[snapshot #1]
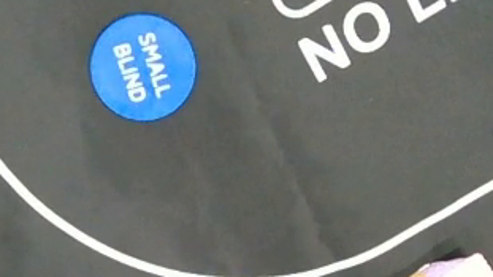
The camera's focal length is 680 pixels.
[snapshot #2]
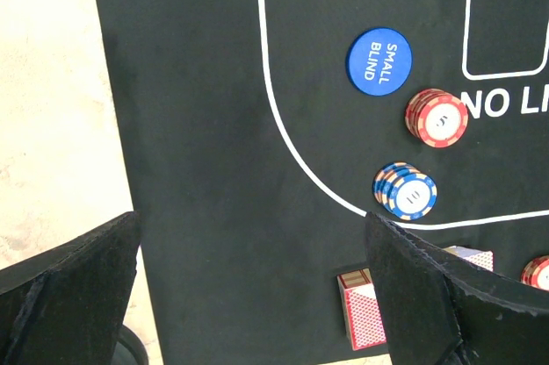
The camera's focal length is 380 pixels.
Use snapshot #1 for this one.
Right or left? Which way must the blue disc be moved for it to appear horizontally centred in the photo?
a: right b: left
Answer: a
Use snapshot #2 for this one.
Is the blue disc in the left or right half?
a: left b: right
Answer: b
